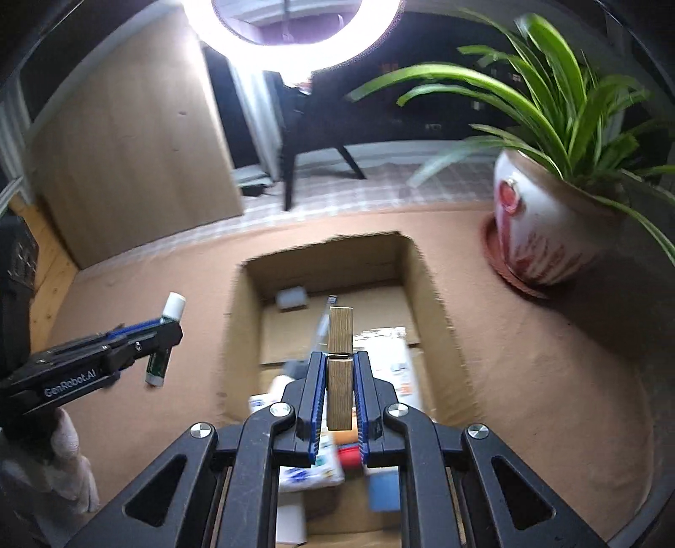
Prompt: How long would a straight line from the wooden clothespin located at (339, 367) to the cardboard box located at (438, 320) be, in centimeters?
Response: 11.4 cm.

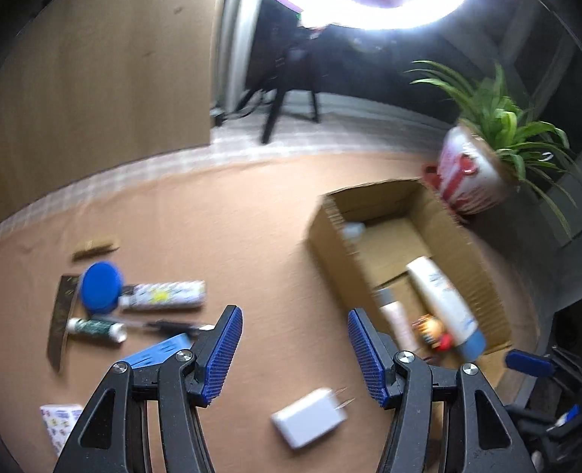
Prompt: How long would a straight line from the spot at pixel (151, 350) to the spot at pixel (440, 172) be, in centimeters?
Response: 48.4 cm.

